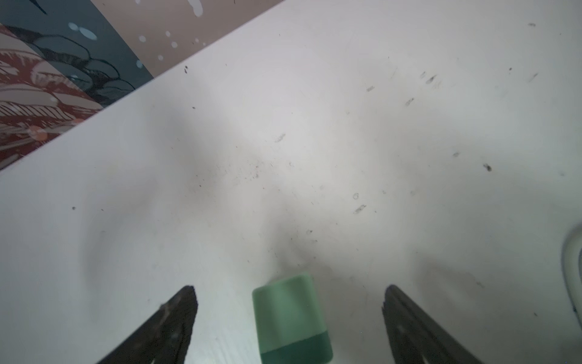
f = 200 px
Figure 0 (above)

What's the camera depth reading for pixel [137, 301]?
roughly 16.2 cm
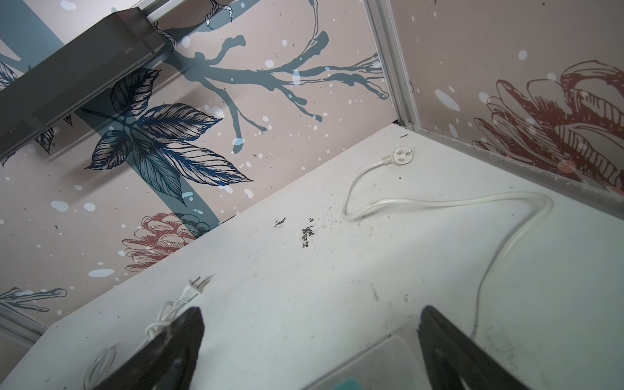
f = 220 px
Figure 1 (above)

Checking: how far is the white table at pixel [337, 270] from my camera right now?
roughly 29.5 cm
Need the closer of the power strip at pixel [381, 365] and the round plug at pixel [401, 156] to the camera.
the power strip
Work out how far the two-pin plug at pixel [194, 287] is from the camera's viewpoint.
roughly 39.8 cm
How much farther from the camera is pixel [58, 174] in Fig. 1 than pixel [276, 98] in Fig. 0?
28.5 cm
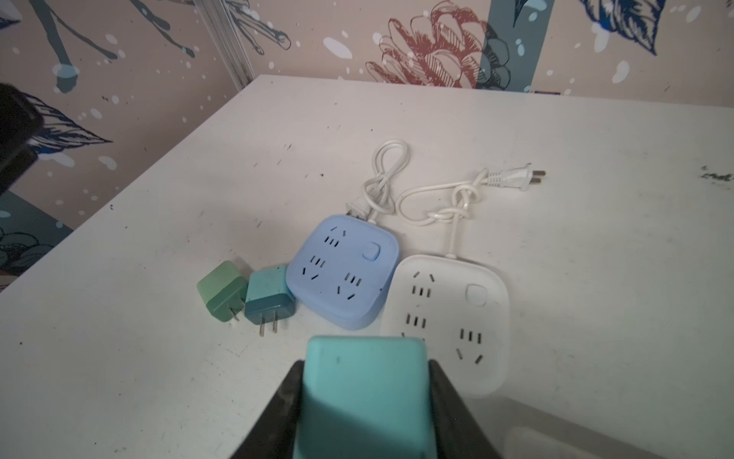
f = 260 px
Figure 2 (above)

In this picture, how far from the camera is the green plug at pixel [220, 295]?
roughly 25.5 cm
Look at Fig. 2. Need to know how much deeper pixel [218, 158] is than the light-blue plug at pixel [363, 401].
roughly 36.7 cm
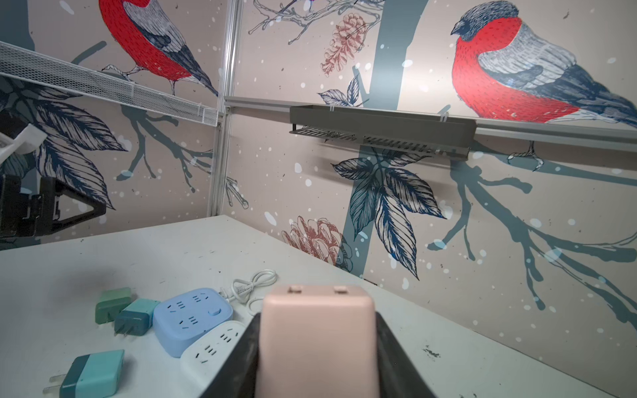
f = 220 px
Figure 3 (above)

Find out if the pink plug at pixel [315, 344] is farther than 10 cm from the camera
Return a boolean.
false
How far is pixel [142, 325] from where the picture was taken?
roughly 32.8 cm
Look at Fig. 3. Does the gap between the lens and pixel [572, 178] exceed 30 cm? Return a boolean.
true
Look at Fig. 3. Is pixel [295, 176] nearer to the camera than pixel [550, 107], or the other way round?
pixel [550, 107]
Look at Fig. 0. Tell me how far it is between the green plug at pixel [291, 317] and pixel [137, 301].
roughly 13.0 cm
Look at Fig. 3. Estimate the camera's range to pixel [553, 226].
roughly 45.2 cm
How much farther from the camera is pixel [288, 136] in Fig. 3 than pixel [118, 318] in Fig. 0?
60.3 cm
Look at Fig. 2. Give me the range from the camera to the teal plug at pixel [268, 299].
roughly 24.5 cm
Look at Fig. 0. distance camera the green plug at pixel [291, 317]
roughly 12.2 cm
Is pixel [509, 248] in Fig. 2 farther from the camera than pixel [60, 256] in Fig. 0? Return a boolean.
true
